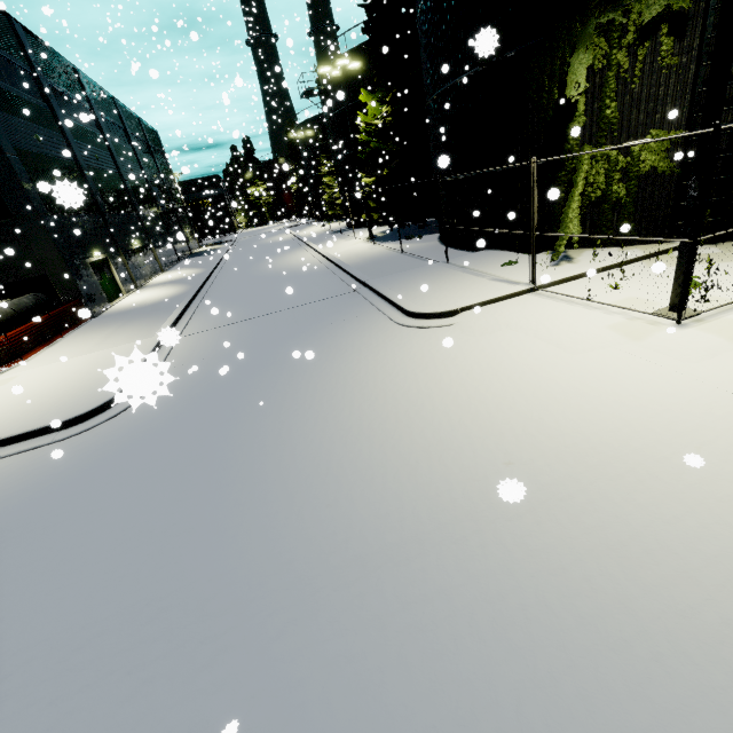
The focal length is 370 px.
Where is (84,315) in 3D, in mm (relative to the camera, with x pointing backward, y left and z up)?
(-3439, 2649, 478)

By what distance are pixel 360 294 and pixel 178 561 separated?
34.4 feet

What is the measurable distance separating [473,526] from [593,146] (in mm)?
11888

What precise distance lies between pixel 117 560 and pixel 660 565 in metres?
5.76

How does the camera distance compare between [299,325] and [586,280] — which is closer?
[586,280]

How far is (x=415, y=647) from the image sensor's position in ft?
9.88

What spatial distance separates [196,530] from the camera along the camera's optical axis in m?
4.62

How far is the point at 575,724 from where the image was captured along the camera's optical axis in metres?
2.44

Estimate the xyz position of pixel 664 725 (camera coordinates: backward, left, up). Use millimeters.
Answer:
(-2355, -1917, -2308)

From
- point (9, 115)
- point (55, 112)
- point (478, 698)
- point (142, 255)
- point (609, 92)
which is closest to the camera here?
point (478, 698)

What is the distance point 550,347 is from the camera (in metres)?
7.07

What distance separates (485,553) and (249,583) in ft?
7.99

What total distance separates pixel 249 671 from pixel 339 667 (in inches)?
31.1

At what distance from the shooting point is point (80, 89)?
88.8 feet

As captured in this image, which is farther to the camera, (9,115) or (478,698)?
(9,115)

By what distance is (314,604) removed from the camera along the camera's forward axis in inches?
137

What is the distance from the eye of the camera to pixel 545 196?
12078 millimetres

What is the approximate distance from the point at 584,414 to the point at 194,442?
6319 mm

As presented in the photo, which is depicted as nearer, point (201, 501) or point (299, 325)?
point (201, 501)

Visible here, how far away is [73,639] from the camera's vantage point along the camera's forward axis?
3648 mm

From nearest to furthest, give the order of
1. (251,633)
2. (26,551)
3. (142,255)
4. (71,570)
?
(251,633)
(71,570)
(26,551)
(142,255)

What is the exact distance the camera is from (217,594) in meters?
3.77

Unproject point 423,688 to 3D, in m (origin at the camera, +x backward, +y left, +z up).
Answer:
(-2.76, -0.43, -2.43)
